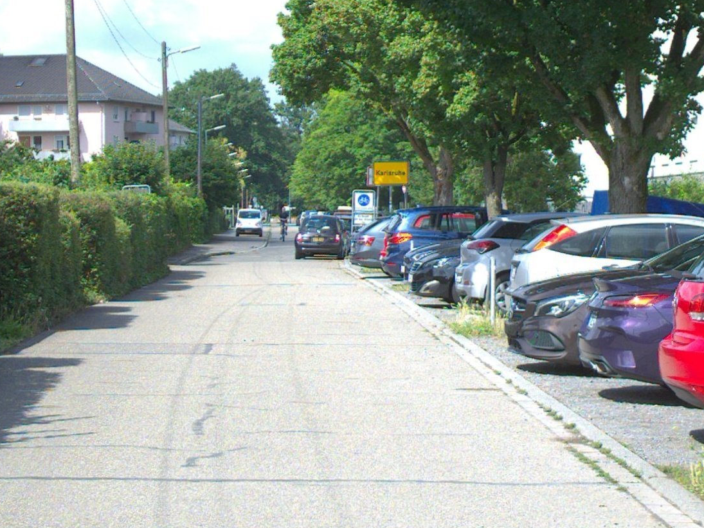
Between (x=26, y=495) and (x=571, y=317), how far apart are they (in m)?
6.50

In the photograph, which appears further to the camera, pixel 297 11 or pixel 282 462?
pixel 297 11

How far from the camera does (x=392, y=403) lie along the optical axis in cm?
1724

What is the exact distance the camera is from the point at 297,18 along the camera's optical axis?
58.9 meters

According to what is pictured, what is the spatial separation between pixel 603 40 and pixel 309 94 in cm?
3184

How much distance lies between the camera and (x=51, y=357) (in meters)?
21.5

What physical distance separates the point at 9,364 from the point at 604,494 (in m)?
9.65

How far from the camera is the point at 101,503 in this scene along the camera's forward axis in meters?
11.3

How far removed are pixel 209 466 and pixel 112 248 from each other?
22282 millimetres

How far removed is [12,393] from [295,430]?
3.52m

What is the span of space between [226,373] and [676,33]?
8459mm

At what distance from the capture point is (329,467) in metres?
13.0

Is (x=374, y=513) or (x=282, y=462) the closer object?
(x=374, y=513)

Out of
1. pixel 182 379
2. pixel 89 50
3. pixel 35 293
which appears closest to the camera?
pixel 182 379

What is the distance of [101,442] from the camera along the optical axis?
1413cm

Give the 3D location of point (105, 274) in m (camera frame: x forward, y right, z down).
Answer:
(34.99, -3.93, 0.17)

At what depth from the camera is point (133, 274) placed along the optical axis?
36.9m

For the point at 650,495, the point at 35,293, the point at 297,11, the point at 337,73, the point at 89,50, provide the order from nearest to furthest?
the point at 650,495
the point at 35,293
the point at 89,50
the point at 337,73
the point at 297,11

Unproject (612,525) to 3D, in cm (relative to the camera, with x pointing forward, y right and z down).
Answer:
(1080, 127, 127)

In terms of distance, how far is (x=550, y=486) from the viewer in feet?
39.9

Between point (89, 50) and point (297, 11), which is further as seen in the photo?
point (297, 11)

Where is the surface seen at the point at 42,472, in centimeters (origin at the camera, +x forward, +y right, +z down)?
(1252, -176, 118)

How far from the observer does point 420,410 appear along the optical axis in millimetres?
16551
